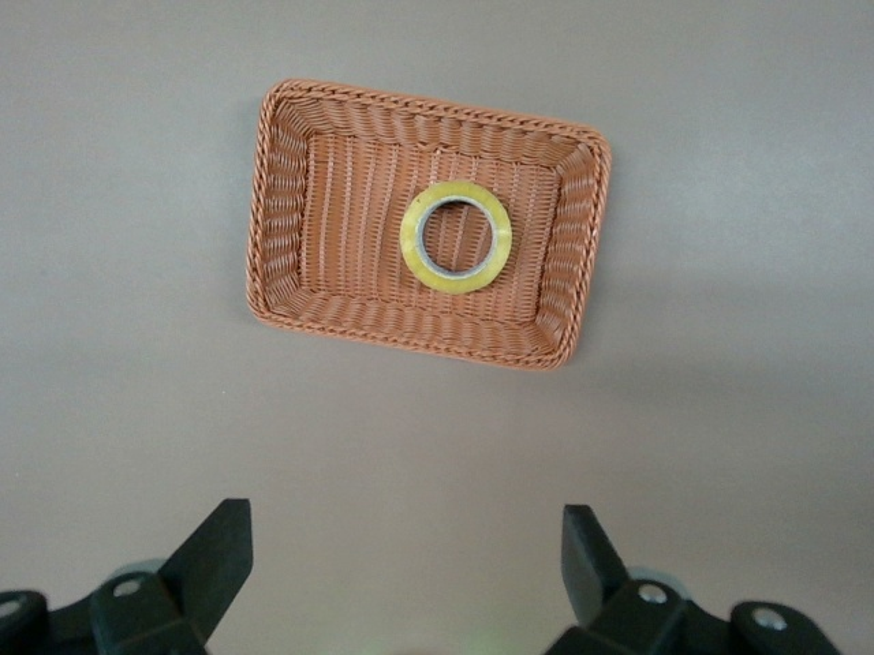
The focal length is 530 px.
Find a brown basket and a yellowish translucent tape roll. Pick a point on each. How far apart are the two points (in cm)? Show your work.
Brown basket: at (347, 153), depth ≈ 56.9 cm
Yellowish translucent tape roll: at (439, 194), depth ≈ 52.3 cm
Gap across the image ≈ 11.4 cm
Depth gap = 56.9 − 52.3 = 4.6 cm
Distance = √(gap across the image² + depth gap²) = √(11.4² + 4.6²) = 12.3 cm
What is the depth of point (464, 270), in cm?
58.9
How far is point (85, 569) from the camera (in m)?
0.681
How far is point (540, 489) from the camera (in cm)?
63.8
